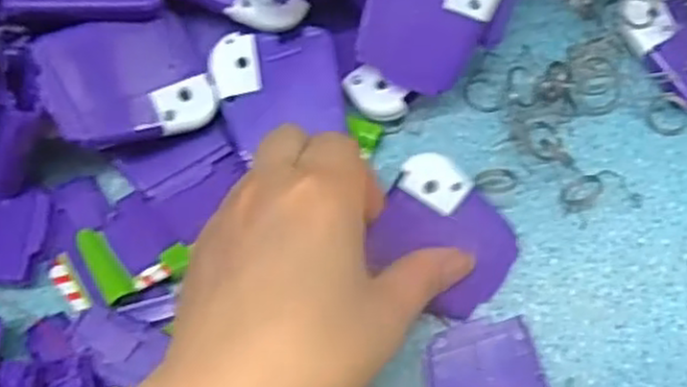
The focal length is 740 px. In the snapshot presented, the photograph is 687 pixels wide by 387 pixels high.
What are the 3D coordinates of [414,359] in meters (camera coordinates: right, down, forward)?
(0.032, 0.071, 0.310)

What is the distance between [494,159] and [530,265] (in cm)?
5.0

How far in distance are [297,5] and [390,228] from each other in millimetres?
103

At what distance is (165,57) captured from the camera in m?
0.326

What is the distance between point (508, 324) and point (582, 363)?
1.42 inches

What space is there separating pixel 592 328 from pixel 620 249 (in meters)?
0.038

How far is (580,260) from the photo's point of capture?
1.020 ft

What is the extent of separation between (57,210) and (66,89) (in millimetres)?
61

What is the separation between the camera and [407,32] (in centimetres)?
31.0

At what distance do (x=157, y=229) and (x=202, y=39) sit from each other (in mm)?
83

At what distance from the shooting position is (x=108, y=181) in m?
0.349

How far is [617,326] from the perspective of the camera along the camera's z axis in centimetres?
30.2

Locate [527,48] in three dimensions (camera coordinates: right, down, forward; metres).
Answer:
(0.087, -0.067, 0.340)

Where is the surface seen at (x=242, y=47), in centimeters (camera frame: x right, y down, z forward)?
(-4.1, -6.1, 32.6)

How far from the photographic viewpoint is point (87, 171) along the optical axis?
35.0 cm

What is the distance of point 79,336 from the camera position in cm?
31.2

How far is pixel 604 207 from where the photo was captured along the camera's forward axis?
0.315 metres

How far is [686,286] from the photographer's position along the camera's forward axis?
30.1 cm
